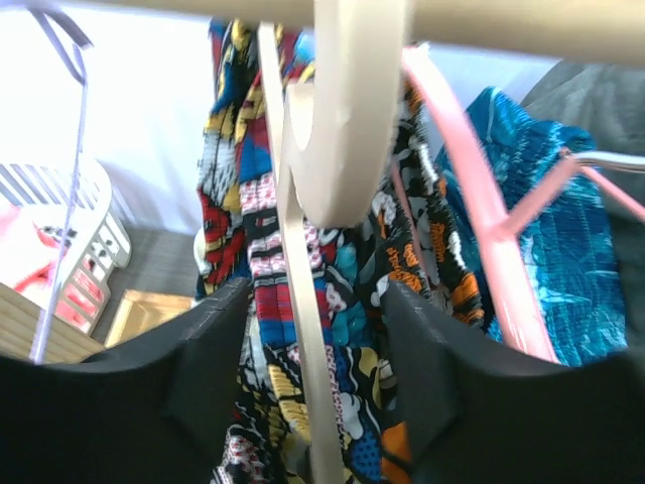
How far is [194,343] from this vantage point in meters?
0.086

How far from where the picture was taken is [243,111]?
0.693 ft

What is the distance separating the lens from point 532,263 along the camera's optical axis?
0.906 feet

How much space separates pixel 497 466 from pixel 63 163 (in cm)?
65.0

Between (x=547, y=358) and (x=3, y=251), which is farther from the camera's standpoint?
(x=3, y=251)

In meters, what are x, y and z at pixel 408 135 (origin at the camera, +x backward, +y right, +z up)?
(-0.205, 0.044, 0.055)

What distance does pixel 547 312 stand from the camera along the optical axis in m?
0.271

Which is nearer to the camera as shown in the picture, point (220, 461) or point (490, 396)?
point (490, 396)

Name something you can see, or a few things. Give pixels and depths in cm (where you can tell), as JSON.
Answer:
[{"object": "teal cloth", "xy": [544, 232], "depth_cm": 26.7}, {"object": "pink hanger", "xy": [474, 192]}, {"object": "shorts", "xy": [257, 222], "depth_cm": 20.4}]

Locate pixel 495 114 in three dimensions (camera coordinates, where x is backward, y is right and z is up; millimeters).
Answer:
(-264, 115, 85)

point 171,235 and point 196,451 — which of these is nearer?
point 196,451

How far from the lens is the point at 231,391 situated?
120 mm

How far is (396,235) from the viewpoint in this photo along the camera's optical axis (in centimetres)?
19.9

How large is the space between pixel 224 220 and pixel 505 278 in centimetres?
16.4

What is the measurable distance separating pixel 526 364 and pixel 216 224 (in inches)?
7.62

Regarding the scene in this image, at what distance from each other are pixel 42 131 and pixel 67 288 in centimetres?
22.0

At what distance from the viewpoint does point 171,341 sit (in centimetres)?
8.6

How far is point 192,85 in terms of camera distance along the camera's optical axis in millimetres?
409
